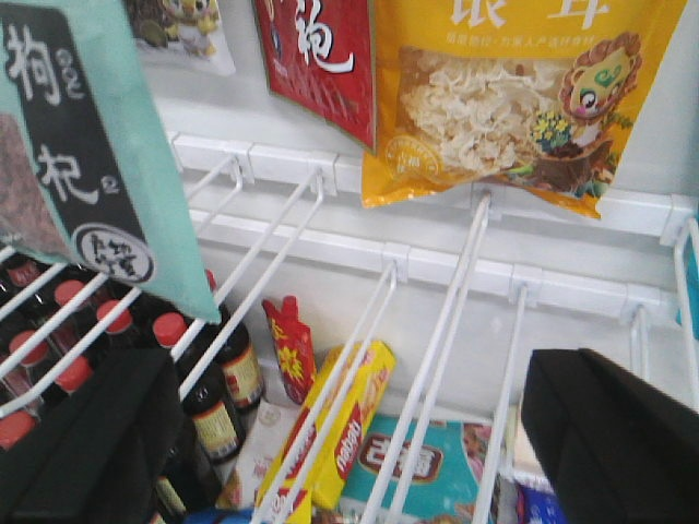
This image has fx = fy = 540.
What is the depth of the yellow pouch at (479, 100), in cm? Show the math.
Actual span ~ 16.4 cm
Edges: (378, 95), (640, 109)
Span in pixels = sqrt((640 - 378)**2 + (109 - 95)**2) = 262 px
Distance from the camera = focal length * actual span / span in pixels = 540 * 16.4 / 262 = 33.8 cm
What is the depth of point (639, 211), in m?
0.400
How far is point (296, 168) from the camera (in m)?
0.487
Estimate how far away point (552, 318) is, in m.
0.538
